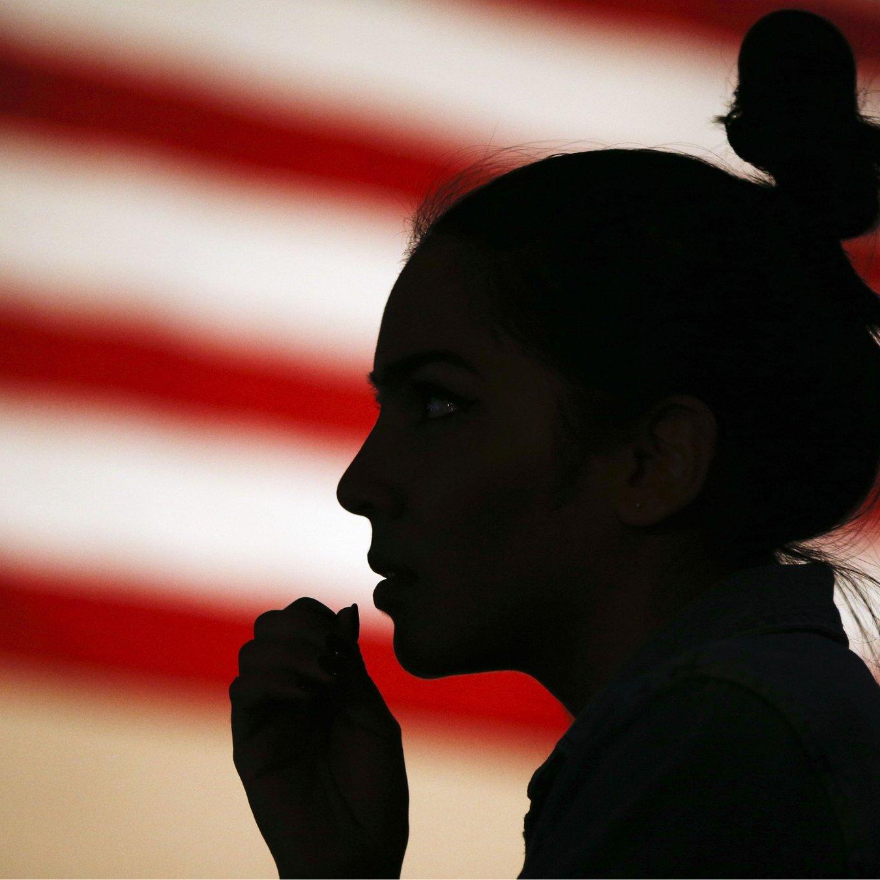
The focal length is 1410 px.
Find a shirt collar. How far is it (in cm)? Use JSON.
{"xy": [705, 626], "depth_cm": 58.9}
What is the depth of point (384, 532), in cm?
62.2
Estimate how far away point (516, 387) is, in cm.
61.6
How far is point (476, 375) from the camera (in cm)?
62.0
